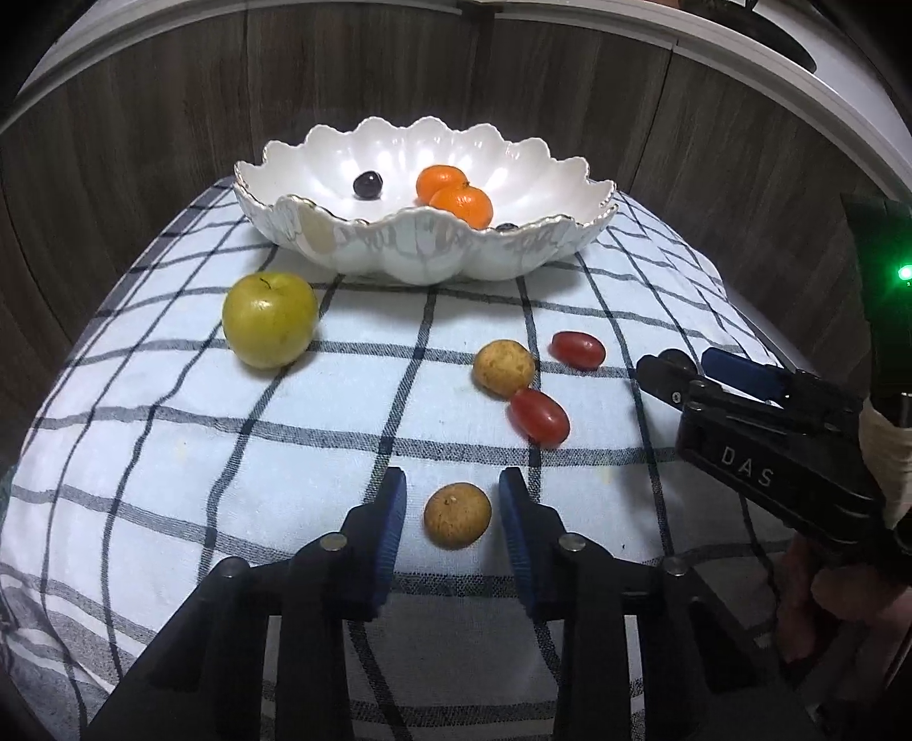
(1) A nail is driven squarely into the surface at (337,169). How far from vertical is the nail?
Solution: Around 48°.
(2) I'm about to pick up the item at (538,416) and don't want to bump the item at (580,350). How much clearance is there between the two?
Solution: Around 4 cm.
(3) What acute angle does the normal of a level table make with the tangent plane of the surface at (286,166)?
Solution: Around 31°.
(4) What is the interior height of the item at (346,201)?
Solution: Around 6 cm.
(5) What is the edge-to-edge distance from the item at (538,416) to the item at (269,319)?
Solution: Around 9 cm.
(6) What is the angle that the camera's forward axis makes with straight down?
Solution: Around 42°.
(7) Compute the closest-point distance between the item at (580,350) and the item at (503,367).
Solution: Around 3 cm.
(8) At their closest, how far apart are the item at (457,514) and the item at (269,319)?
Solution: Around 9 cm.
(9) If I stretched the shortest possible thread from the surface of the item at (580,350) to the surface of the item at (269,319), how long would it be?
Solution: Around 12 cm.
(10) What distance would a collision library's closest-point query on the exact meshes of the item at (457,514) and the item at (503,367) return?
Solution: Around 5 cm.
